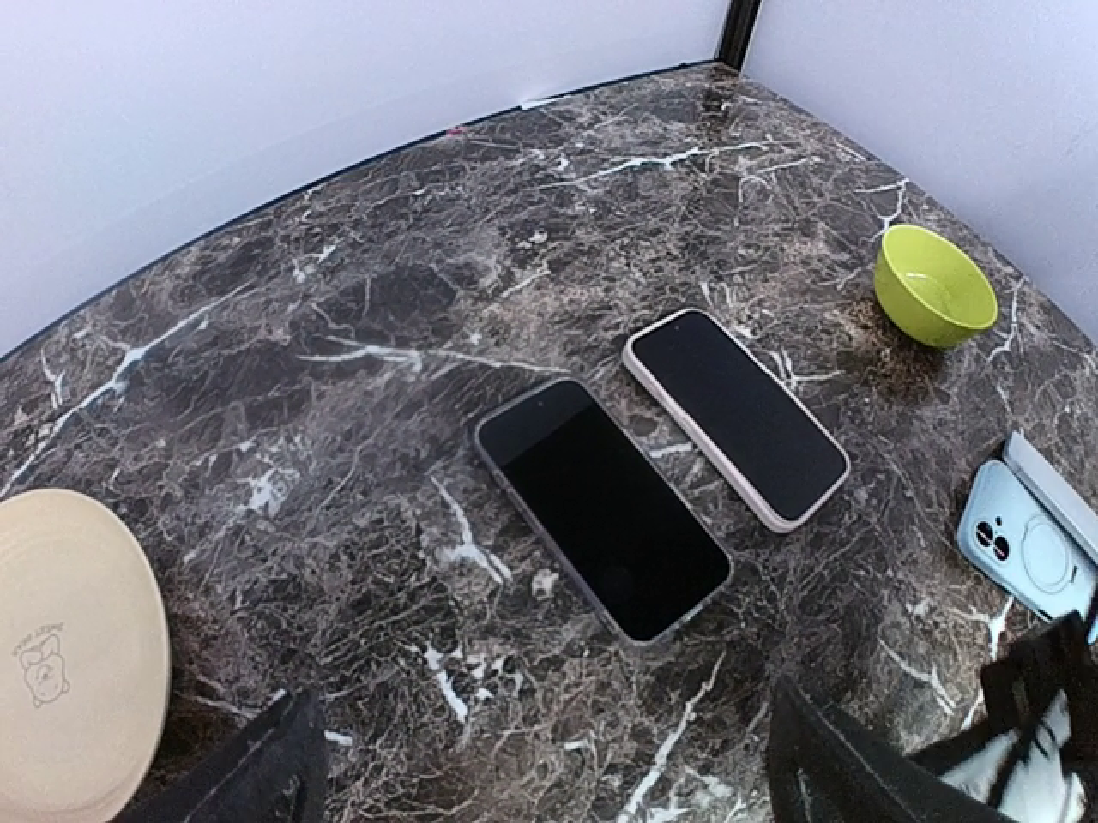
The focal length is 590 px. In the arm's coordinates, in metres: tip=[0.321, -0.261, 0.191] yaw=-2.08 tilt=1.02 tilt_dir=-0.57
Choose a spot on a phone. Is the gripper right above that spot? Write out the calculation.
Phone: pixel (630, 540)
Where the gripper would land: (514, 752)
Error right in the image: about 0.058 m
Error up in the image: about 0.103 m
Image right, in the arm's axes = (cos(yaw), sin(yaw)) = (cos(-2.08), sin(-2.08)) = (-0.487, -0.873)
Image up, in the arm's axes = (-sin(yaw), cos(yaw)) = (0.873, -0.487)
Move = error right * image right + error up * image up = 0.058 * (-0.487, -0.873) + 0.103 * (0.873, -0.487) = (0.062, -0.101) m
Goal = tip + move = (0.321, -0.261) + (0.062, -0.101) = (0.383, -0.362) m
Length of the move = sqrt(0.062^2 + (-0.101)^2) = 0.119 m
Lined up (within 0.02 m)? 0.119 >= 0.02, so no
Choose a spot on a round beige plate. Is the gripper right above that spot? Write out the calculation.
Round beige plate: pixel (86, 667)
Where the gripper would land: (514, 752)
Error right in the image: about -0.229 m
Error up in the image: about 0.014 m
Image right, in the arm's axes = (cos(yaw), sin(yaw)) = (cos(-2.08), sin(-2.08)) = (-0.487, -0.873)
Image up, in the arm's axes = (-sin(yaw), cos(yaw)) = (0.873, -0.487)
Move = error right * image right + error up * image up = -0.229 * (-0.487, -0.873) + 0.014 * (0.873, -0.487) = (0.124, 0.193) m
Goal = tip + move = (0.321, -0.261) + (0.124, 0.193) = (0.445, -0.068) m
Length of the move = sqrt(0.124^2 + 0.193^2) = 0.229 m
Lined up (within 0.02 m)? 0.229 >= 0.02, so no
